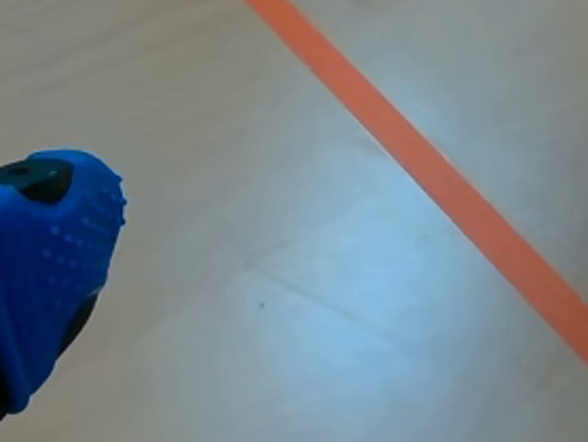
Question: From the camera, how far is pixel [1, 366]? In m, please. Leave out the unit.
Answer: 0.098

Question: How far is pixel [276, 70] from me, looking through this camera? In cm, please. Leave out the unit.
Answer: 42.6

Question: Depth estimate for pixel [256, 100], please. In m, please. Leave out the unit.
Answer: 0.414

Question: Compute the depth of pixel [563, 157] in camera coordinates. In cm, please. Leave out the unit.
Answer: 38.6

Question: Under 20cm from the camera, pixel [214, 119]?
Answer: No.

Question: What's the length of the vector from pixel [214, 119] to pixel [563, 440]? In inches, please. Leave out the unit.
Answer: 8.5

